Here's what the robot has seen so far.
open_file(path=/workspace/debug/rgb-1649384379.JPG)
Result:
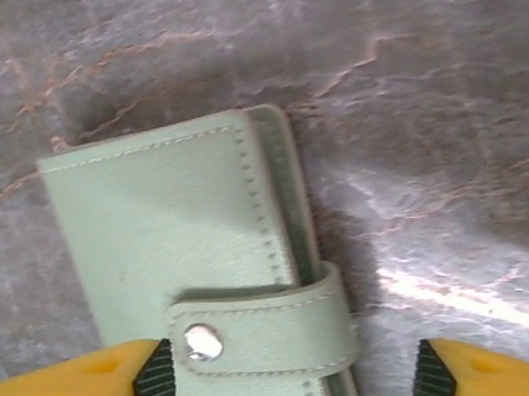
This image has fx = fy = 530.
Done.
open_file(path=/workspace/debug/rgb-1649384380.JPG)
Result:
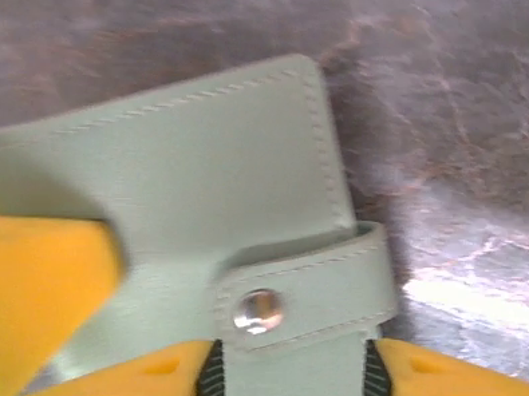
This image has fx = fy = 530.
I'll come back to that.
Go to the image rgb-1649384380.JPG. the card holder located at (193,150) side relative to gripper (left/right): left
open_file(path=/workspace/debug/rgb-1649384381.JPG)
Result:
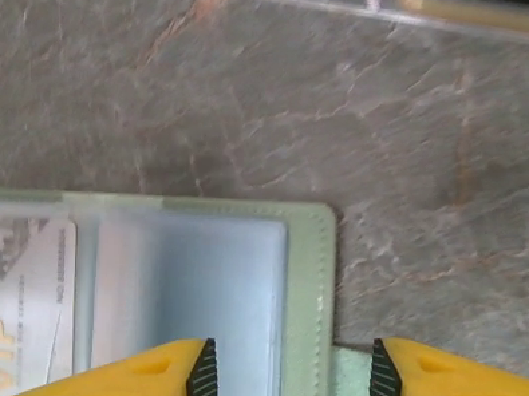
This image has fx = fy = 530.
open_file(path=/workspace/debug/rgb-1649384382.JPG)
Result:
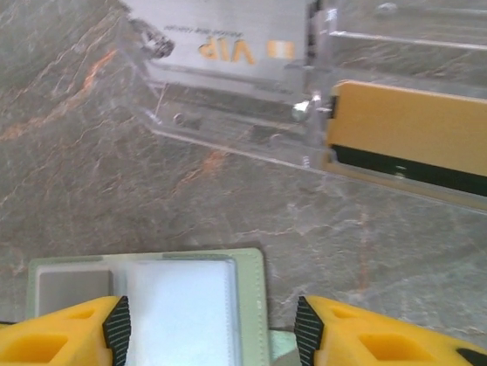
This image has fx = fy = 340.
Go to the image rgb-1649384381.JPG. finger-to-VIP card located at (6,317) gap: 13.6 cm
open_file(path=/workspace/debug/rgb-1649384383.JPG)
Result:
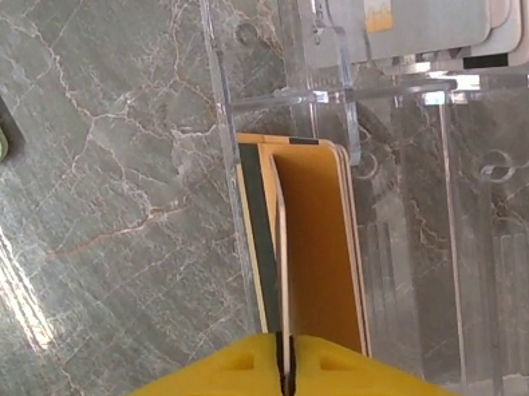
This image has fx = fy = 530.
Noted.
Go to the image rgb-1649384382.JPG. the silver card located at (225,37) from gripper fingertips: 11.5 cm
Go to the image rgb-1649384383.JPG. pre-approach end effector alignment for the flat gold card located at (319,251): 0.5 cm right / 1.0 cm up
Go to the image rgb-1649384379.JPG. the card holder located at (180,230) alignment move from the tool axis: 2.7 cm left / 0.4 cm up
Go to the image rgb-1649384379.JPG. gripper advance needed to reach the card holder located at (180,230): 3.6 cm
